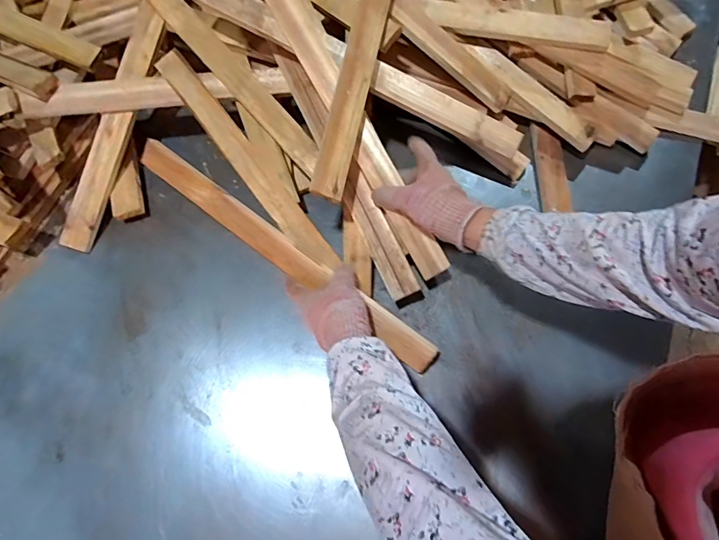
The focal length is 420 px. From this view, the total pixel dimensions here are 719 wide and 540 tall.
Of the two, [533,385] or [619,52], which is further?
[619,52]

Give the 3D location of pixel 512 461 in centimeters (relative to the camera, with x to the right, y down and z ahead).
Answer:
(19.1, 23.8, 51.2)

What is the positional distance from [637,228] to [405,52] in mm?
450

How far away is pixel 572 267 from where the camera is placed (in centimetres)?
39.8

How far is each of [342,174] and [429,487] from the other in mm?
363

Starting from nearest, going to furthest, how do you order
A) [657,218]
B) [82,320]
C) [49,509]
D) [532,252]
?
1. [657,218]
2. [532,252]
3. [49,509]
4. [82,320]

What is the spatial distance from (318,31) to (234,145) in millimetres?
190

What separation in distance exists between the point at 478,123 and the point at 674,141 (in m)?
0.361

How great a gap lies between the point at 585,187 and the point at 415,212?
1.070 feet

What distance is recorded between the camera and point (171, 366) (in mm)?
580

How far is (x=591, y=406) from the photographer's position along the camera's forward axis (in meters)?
0.521

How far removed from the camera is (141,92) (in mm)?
618

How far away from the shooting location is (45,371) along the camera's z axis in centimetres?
57.7

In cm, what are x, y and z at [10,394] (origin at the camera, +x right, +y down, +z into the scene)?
(-44.9, 16.1, 56.7)

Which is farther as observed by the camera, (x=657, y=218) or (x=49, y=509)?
(x=49, y=509)

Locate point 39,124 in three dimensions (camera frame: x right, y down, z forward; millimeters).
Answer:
(-469, -215, 645)

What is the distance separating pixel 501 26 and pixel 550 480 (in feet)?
2.068

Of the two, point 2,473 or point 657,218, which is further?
point 2,473

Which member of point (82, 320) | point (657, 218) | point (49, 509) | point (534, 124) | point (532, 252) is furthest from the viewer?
point (534, 124)

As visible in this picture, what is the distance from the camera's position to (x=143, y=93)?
0.618 m

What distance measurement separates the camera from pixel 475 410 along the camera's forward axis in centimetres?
54.2

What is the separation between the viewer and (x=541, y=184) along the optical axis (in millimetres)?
652

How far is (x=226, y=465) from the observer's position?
533mm
